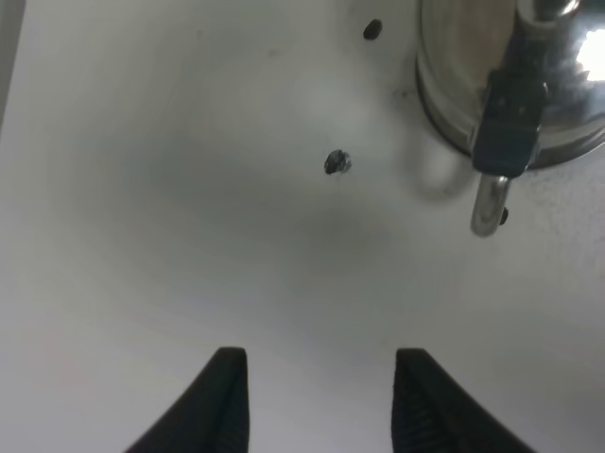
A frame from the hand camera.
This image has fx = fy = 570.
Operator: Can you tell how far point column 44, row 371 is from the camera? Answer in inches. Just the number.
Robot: 15.4
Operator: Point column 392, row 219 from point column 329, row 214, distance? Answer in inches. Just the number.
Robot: 1.4
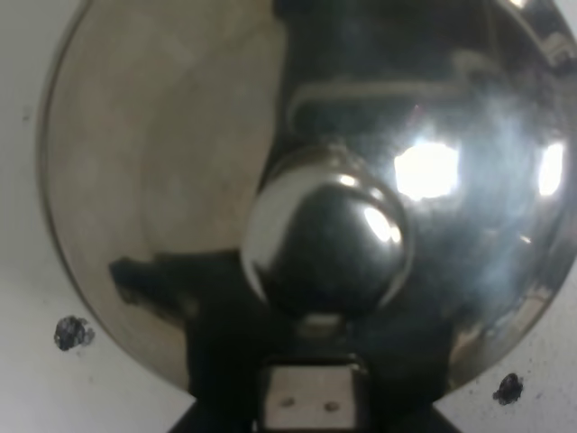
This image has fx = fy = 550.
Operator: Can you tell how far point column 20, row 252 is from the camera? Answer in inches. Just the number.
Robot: 7.5
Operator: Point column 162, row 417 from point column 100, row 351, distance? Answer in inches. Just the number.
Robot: 1.3
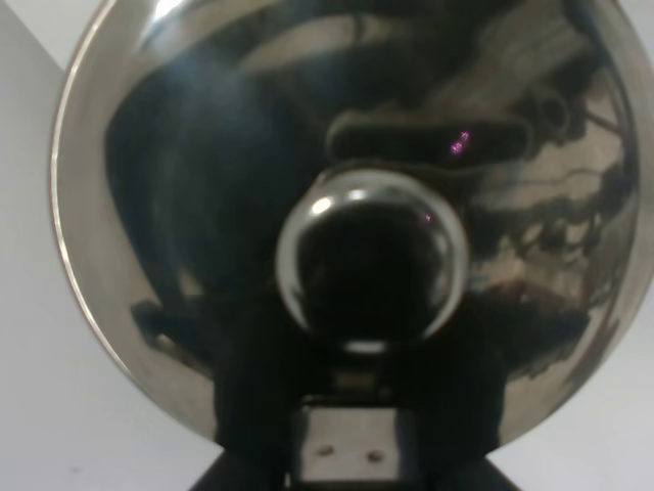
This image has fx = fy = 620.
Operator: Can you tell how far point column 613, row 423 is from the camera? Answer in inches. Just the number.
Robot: 10.0
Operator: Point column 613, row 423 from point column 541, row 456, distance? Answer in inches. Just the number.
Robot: 2.0
